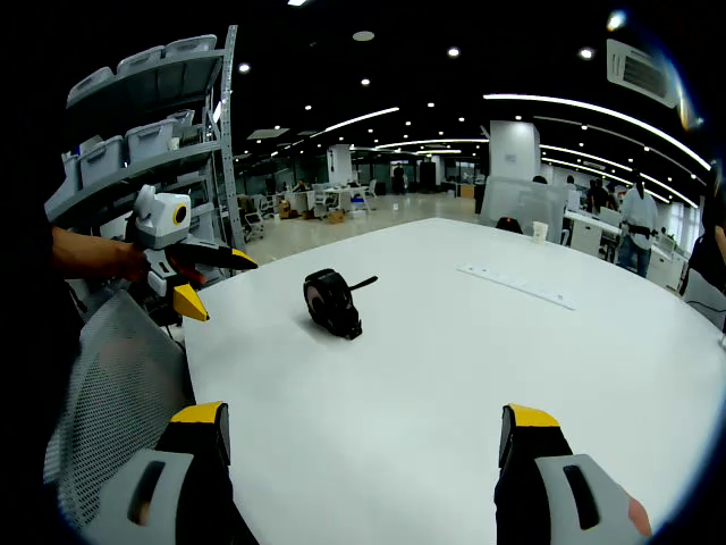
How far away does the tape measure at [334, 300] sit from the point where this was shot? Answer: 329 millimetres
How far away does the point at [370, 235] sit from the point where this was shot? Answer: 847 millimetres
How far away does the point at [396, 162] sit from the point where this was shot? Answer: 5334 millimetres
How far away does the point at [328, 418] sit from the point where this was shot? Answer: 220 millimetres
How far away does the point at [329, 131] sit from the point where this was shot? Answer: 4987 millimetres
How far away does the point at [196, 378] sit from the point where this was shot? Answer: 264 millimetres
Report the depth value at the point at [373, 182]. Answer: 5261 millimetres
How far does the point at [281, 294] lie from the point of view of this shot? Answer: 483 millimetres
